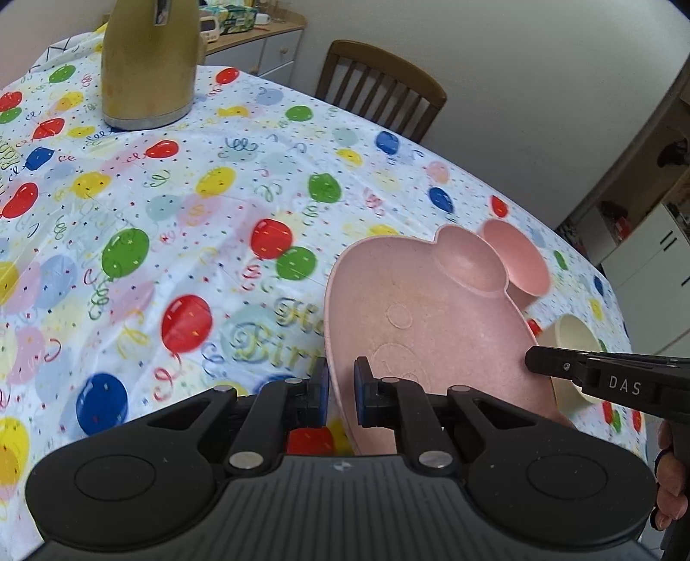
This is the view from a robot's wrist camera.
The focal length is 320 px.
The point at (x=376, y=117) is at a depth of 102.9 centimeters.
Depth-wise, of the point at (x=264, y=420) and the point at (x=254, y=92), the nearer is the point at (x=264, y=420).
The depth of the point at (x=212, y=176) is 30.7 centimeters.
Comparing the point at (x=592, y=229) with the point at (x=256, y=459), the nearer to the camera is the point at (x=256, y=459).
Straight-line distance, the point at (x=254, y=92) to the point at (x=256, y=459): 52.2 centimeters.
